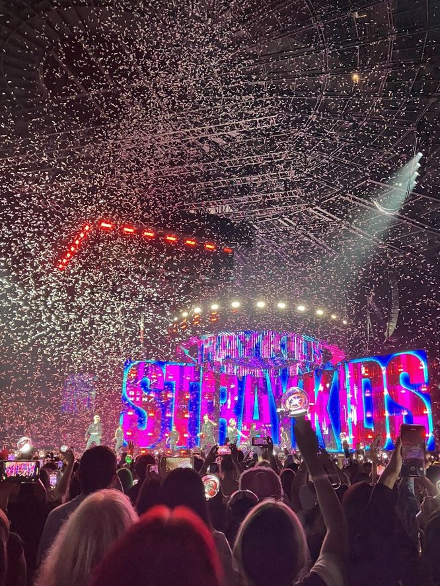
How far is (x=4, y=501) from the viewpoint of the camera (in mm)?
4105

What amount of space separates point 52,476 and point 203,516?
527 cm

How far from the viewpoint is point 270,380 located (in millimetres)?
30091

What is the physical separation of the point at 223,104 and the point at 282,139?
1780 mm

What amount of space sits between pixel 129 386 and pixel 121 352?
2.16 m

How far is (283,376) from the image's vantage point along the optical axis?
30101 mm

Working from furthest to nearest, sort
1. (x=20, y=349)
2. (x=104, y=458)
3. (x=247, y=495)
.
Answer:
1. (x=20, y=349)
2. (x=247, y=495)
3. (x=104, y=458)

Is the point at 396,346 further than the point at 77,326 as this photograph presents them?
No

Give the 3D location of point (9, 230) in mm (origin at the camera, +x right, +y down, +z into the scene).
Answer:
(-6388, -1905, 15126)

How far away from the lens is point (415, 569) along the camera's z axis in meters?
2.84

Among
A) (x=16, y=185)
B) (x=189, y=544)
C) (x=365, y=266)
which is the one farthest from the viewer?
(x=365, y=266)

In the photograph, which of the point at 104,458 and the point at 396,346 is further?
the point at 396,346

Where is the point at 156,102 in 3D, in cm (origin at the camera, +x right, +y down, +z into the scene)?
(-135, -408, 1062)

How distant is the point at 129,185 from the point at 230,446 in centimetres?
927

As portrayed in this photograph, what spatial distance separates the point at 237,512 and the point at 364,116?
9.07m

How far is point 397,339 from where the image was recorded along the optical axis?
21.6 m

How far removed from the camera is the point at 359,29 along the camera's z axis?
8417 millimetres

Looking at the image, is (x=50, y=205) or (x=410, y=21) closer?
(x=410, y=21)

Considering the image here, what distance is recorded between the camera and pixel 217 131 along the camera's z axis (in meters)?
11.5

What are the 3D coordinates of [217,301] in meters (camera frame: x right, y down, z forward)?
(-0.15, 0.44, 25.19)

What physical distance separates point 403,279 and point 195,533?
19.3 meters

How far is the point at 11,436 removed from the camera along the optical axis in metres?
24.3

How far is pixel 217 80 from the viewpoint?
32.7 feet
